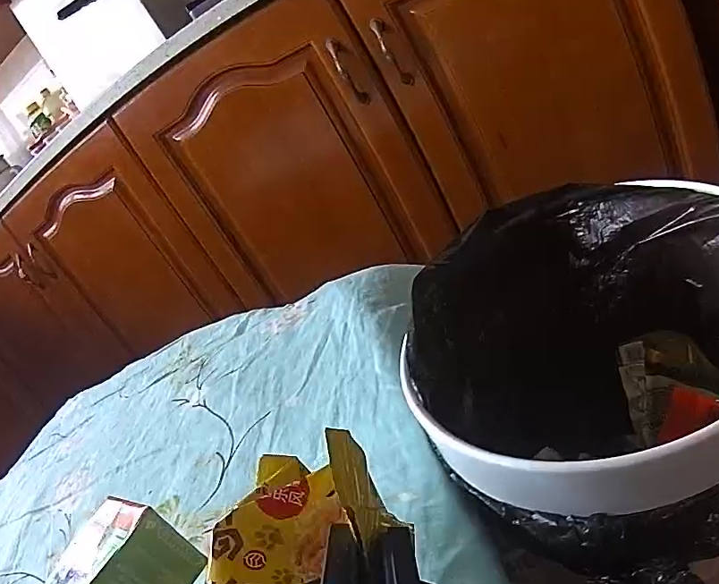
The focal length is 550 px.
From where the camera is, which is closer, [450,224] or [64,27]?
[450,224]

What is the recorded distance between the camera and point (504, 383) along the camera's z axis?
30.3 centimetres

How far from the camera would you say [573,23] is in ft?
2.152

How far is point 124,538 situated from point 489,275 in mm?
230

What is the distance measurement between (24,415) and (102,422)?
48.23 inches

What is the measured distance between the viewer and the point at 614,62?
670mm

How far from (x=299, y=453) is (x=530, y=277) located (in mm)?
168

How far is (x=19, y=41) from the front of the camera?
1.382 meters

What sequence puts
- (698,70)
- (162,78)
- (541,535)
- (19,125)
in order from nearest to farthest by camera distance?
(541,535) < (698,70) < (162,78) < (19,125)

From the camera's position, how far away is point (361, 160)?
85.4 cm

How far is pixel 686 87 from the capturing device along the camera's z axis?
2.134 feet

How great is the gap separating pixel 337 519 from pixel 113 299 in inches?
46.43

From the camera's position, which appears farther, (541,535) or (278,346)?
(278,346)

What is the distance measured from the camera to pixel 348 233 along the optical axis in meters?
0.938

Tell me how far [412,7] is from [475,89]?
0.149m

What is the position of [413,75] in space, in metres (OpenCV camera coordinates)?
(0.076, -0.318, 0.756)

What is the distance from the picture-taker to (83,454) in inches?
17.46

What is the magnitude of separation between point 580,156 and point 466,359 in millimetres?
610

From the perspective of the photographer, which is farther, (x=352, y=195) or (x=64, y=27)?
(x=64, y=27)

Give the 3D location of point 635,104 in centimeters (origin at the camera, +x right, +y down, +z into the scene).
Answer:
(39.0, -28.9, 69.6)

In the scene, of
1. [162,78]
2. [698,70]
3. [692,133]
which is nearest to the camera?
[698,70]

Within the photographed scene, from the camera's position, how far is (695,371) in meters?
0.278

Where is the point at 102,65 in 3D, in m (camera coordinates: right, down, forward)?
(-0.605, -0.572, 1.149)
